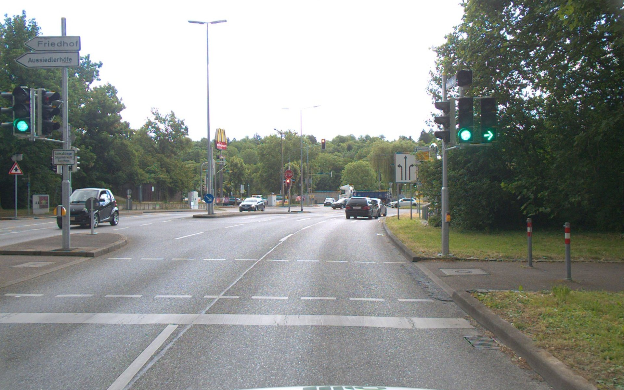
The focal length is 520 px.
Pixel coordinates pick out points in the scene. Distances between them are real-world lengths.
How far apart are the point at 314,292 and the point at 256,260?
3.91 m

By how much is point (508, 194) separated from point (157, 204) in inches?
1473

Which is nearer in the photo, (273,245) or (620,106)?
(273,245)

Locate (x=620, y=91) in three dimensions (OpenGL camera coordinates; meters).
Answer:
(10.91, 3.43, -18.85)

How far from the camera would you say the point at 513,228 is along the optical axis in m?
20.4

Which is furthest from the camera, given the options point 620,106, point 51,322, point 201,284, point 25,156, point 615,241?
point 25,156

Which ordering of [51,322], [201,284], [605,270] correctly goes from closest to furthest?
[51,322] < [201,284] < [605,270]

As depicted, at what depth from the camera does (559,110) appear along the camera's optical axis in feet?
69.8

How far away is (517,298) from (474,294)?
1.92 feet

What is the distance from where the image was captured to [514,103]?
1962 centimetres

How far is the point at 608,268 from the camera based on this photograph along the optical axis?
33.9 ft

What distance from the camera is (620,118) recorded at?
51.5 ft

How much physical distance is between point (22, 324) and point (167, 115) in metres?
54.9

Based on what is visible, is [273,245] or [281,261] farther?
[273,245]

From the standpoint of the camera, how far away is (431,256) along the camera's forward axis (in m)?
11.9

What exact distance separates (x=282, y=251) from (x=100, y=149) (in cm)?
3813

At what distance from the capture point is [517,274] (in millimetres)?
9653

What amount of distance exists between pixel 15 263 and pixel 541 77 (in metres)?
18.3

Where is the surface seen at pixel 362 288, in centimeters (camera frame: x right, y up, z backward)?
(73, -148, -844)

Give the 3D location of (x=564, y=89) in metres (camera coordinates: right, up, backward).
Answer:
(9.65, 3.79, -20.49)

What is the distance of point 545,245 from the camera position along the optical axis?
1421 centimetres

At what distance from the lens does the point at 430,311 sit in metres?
6.92

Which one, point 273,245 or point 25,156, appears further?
point 25,156
